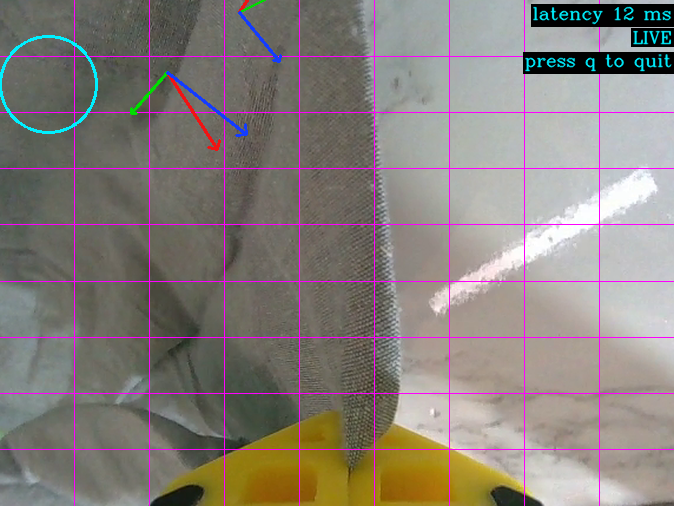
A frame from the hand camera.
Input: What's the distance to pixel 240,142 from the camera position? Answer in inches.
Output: 6.1 inches
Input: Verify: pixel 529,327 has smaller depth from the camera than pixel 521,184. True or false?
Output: False
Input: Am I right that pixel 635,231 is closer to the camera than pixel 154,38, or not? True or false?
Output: True
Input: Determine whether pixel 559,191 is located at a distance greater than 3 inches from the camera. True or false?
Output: True
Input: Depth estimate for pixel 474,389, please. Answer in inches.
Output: 8.1 inches
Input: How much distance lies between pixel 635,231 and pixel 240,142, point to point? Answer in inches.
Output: 5.0 inches
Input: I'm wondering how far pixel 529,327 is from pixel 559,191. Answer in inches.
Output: 2.3 inches
